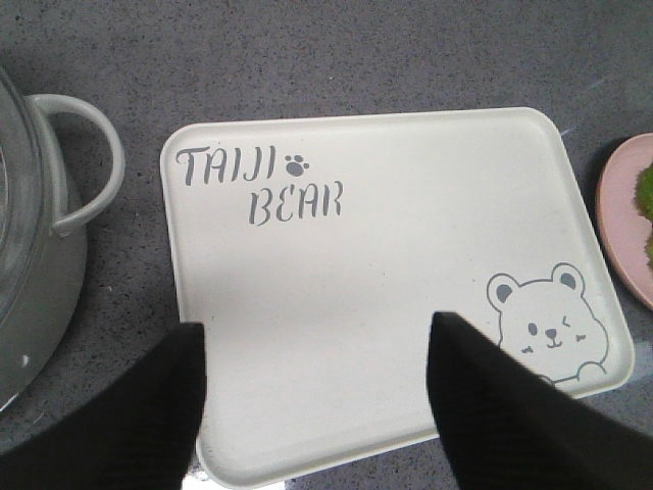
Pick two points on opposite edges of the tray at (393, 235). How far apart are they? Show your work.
Physical size ≈ 26.5 cm
Endpoints: (377, 115), (421, 440)
Size in pixels = √((421 − 377)² + (440 − 115)²) = 328 px
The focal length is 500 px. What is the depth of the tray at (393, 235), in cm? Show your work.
Depth = focal length × physical size ÷ size in pixels = 500 × 26.5 ÷ 328 = 40.4 cm
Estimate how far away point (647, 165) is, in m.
0.519
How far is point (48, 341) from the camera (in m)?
0.284
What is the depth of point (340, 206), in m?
0.414
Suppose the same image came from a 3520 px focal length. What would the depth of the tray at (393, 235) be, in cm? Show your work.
Depth = focal length × physical size ÷ size in pixels = 3520 × 26.5 ÷ 328 = 284.4 cm
